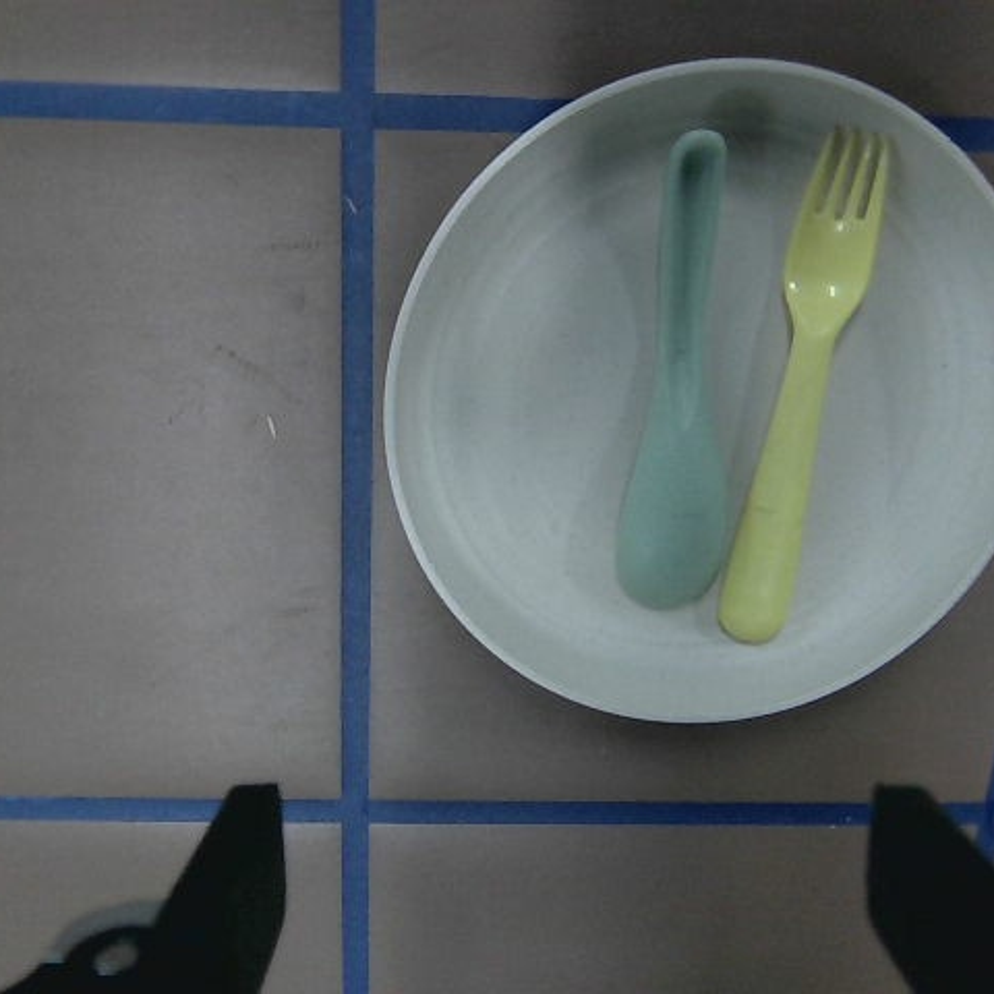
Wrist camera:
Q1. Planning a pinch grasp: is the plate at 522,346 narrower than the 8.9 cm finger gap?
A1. No.

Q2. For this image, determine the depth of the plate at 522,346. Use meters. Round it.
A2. Along the camera's viewing axis, the plate at 522,346 is 0.31 m out.

